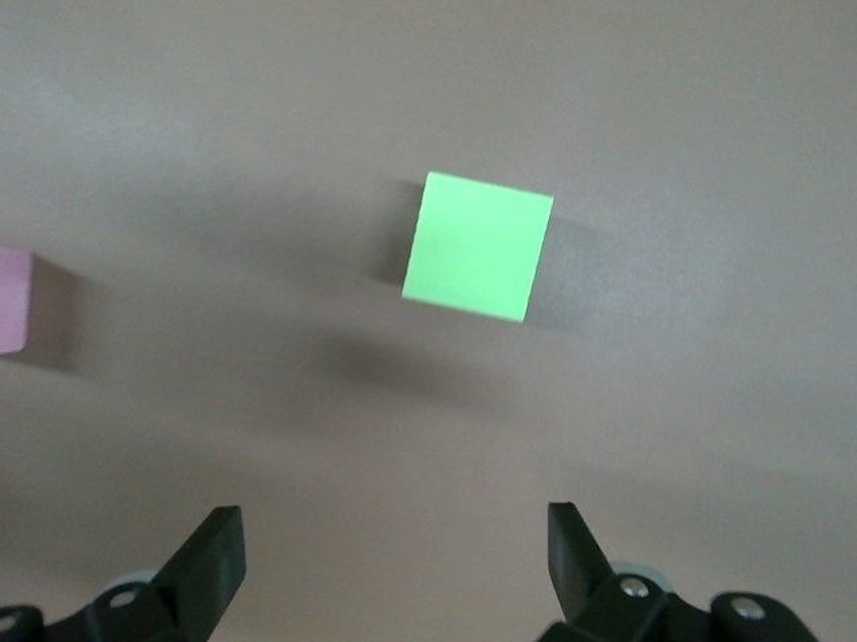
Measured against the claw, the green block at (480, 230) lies right.
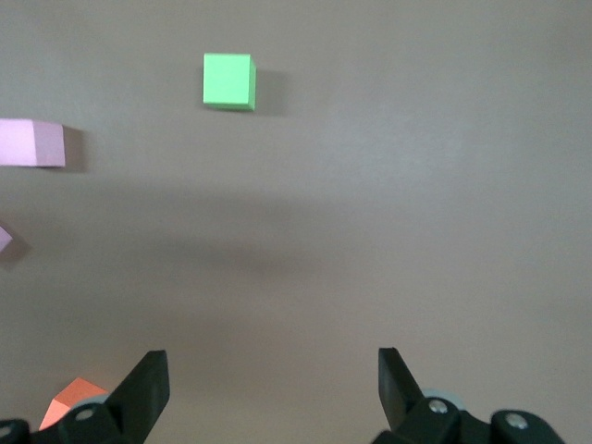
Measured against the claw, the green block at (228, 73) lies left.
